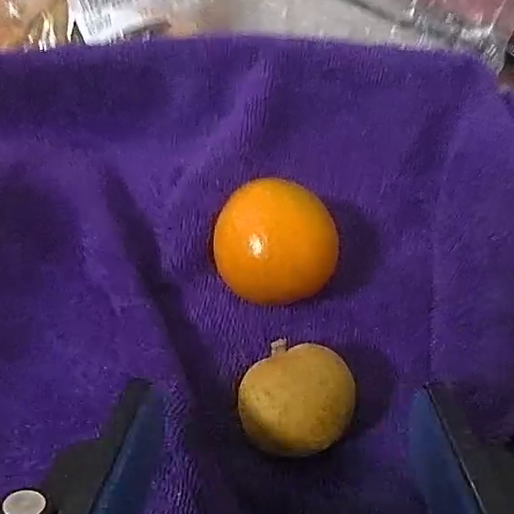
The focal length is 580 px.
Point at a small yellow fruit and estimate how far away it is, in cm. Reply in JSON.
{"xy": [297, 400], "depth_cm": 12.8}
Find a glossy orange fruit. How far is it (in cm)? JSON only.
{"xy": [277, 240], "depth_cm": 14.9}
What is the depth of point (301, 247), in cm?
14.9
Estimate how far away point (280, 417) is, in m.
0.13
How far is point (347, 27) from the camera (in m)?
0.21
